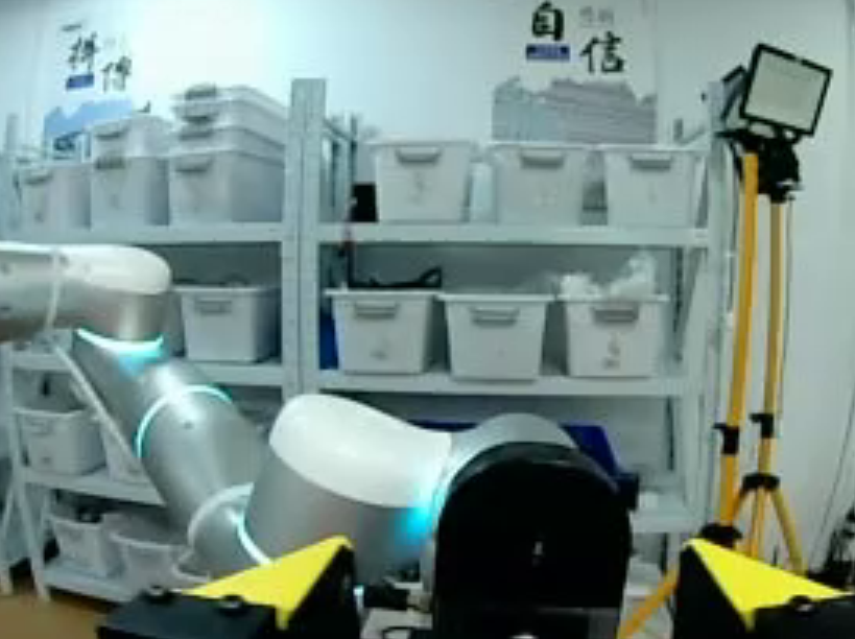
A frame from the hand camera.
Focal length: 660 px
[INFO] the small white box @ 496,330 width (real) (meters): 0.25
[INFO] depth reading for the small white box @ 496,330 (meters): 1.74
